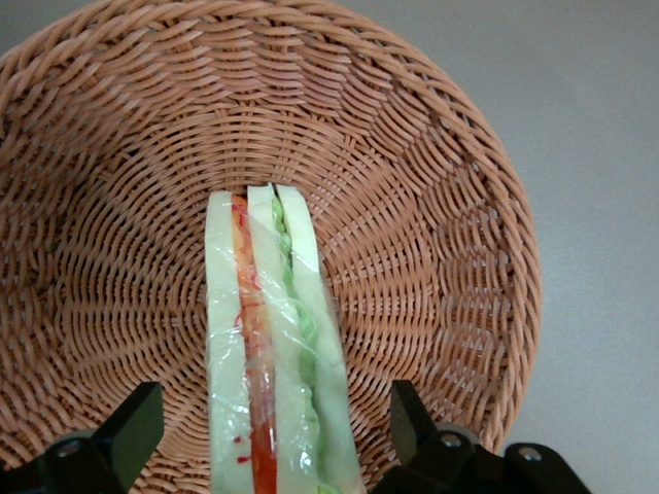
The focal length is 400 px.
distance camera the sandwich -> 5.7 inches
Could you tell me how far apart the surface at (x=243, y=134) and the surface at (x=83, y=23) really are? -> 3.2 inches
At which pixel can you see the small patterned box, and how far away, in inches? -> small patterned box not found
